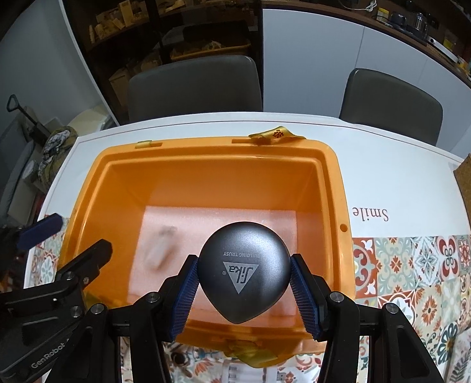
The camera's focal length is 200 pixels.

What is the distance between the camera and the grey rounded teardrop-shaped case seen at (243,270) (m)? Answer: The grey rounded teardrop-shaped case seen at (243,270) sits about 0.099 m away.
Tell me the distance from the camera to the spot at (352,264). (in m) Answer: Estimated at 0.126 m.
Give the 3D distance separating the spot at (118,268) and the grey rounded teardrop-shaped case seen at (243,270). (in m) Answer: I'd say 0.240 m.
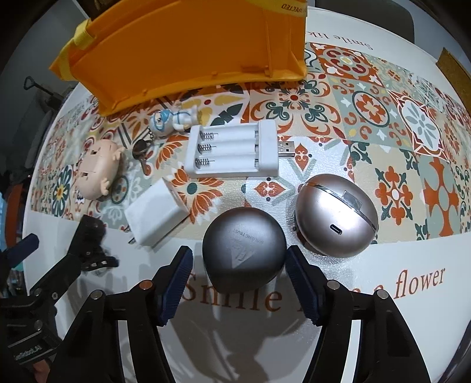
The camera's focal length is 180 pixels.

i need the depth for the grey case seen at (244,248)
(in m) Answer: About 0.103 m from the camera.
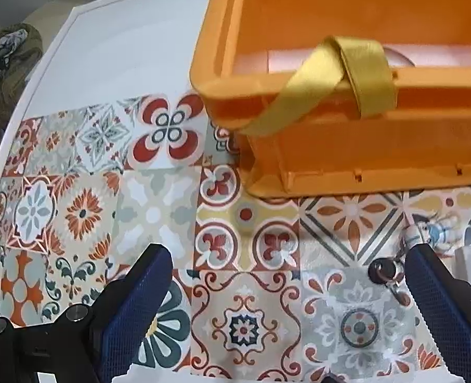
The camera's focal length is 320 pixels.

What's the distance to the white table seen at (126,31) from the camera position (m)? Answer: The depth is 0.448 m.
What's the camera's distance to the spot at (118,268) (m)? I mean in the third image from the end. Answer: Estimated at 0.242 m.
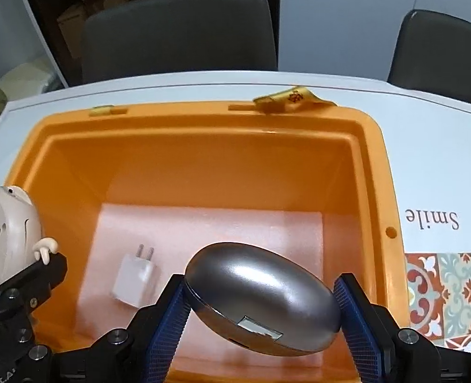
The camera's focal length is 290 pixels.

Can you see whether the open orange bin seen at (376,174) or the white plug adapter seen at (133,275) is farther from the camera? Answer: The farther one is the white plug adapter.
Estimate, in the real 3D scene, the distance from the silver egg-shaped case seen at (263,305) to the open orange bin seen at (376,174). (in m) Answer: I'd say 0.116 m.
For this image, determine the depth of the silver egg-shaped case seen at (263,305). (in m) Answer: Depth: 0.092 m.
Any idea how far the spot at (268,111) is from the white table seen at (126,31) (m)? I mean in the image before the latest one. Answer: They're about 0.411 m apart.
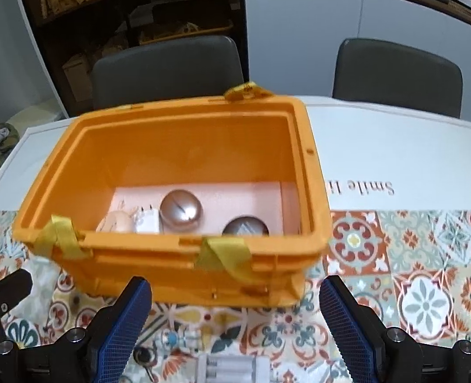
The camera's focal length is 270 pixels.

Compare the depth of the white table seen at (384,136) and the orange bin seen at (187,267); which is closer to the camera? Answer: It looks like the orange bin is nearer.
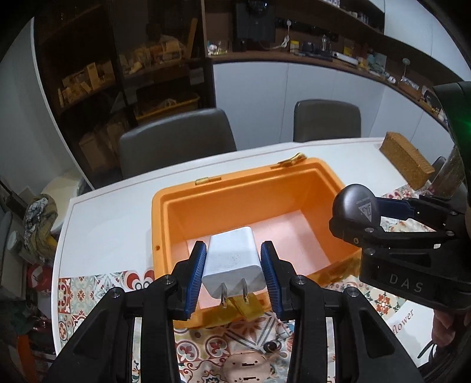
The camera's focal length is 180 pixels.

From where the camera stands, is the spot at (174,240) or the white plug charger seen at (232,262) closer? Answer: It looks like the white plug charger seen at (232,262) is nearer.
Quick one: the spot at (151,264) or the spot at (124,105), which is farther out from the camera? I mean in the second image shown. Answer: I'd go with the spot at (124,105).
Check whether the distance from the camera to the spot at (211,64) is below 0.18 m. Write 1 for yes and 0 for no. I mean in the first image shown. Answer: 0
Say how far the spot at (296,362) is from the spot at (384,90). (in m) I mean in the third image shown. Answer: About 0.207 m apart.
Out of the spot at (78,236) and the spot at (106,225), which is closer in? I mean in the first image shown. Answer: The spot at (78,236) is nearer.
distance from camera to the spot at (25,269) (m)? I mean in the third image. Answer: The camera is 0.319 m from the spot at (25,269).
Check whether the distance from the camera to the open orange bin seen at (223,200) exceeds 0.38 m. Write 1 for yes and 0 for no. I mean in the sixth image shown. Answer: 0
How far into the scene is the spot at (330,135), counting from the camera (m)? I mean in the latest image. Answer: Roughly 0.606 m from the viewpoint.
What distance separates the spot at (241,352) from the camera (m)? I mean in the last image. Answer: The camera is 0.218 m from the spot at (241,352).
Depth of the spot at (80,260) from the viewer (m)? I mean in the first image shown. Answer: I'd say 0.091 m.
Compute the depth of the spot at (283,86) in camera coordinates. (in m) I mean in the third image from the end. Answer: Around 0.429 m.
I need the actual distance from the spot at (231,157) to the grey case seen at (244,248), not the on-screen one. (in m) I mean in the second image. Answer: Around 0.076 m.
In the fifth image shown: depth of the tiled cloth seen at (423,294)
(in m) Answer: Around 0.270 m.
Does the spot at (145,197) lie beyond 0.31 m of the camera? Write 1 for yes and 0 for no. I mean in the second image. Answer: 0
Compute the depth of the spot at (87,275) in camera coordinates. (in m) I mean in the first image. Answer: Close to 0.091 m.
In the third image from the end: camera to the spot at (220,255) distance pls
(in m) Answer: Somewhere near 0.101 m.
